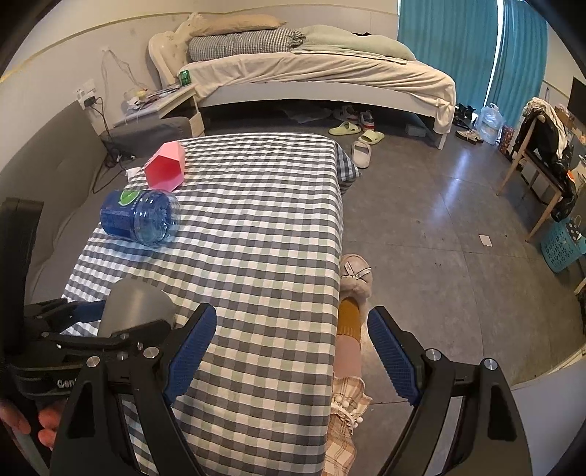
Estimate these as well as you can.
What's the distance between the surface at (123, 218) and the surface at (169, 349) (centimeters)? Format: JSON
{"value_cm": 21.8}
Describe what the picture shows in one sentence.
A gripper with dark fingers is held over a table with a black-and-white checked cloth, on which a blue can and a few other objects sit, with a bed and a grey floor in the background.
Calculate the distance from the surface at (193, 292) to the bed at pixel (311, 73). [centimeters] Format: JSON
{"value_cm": 147.9}
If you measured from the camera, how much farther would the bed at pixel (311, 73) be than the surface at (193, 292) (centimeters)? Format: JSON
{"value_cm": 90.7}
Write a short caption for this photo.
Gripper above a checked tablecloth in a bedroom
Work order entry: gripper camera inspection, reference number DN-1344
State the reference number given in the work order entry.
The reference number is DN-1344.
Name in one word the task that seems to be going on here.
Grasping
